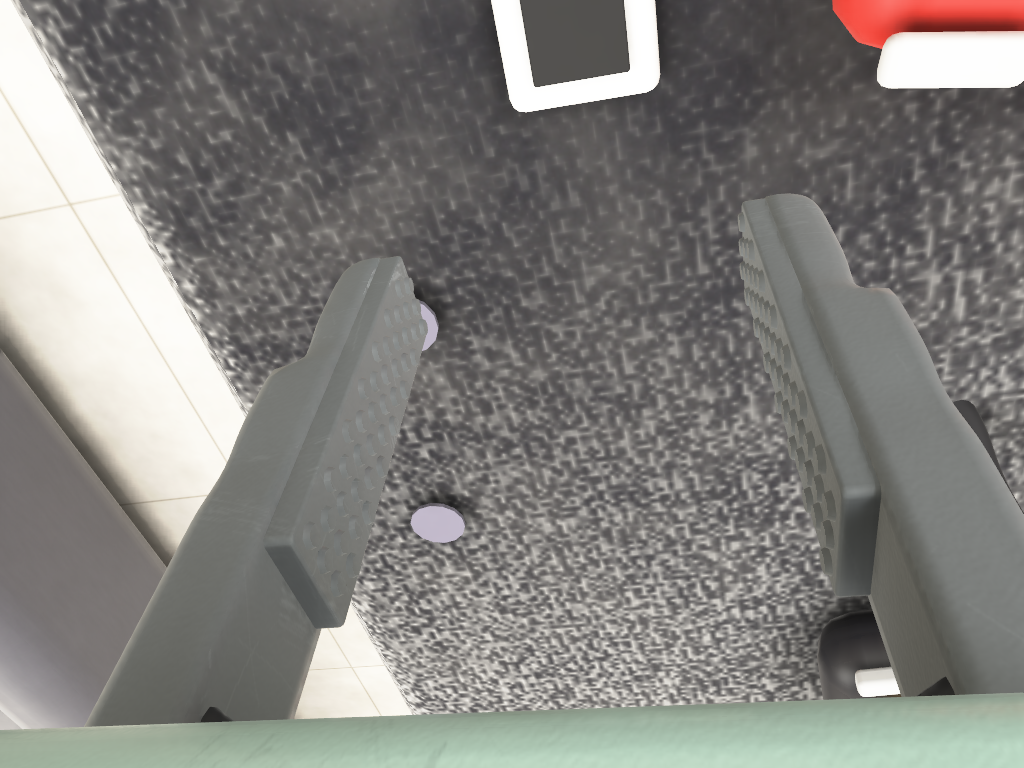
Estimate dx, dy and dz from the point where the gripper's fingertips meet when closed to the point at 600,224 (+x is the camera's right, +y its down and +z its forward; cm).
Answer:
(2.3, -3.7, 16.1)

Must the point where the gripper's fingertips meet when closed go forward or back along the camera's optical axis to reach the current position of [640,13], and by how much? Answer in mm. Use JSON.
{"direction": "forward", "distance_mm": 104}

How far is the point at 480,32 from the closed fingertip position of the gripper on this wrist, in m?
0.154

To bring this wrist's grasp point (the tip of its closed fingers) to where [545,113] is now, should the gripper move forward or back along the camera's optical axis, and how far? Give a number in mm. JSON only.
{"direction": "forward", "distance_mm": 136}

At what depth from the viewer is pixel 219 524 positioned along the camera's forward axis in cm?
8.3

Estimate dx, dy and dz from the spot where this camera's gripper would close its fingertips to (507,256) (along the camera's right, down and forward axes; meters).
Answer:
(-0.012, -0.027, 0.172)

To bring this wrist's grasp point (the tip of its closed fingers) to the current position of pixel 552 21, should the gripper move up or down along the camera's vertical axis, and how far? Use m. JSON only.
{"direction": "up", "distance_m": 0.087}

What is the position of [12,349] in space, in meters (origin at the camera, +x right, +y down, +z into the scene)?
(-0.838, -0.058, 1.294)

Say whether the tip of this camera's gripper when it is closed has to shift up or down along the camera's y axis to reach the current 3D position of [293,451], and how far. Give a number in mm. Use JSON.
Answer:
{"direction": "down", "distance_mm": 32}

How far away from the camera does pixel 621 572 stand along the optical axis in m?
0.420

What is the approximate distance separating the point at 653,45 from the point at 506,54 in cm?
4.6

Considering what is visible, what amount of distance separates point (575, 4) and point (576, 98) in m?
0.029

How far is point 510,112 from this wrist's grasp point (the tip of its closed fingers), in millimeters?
155

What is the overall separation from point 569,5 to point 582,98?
29 millimetres

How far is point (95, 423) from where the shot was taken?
138.8 centimetres

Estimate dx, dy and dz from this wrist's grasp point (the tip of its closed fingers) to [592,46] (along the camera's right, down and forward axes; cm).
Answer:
(1.5, -8.1, 10.8)

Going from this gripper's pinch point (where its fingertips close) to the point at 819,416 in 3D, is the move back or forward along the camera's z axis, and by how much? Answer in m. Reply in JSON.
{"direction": "back", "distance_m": 0.055}

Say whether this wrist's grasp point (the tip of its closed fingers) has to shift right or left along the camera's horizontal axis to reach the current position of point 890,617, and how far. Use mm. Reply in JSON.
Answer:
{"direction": "right", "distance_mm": 24}

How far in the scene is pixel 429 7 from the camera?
0.250 meters

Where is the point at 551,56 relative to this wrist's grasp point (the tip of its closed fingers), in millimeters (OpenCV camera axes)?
(2, -79, 110)
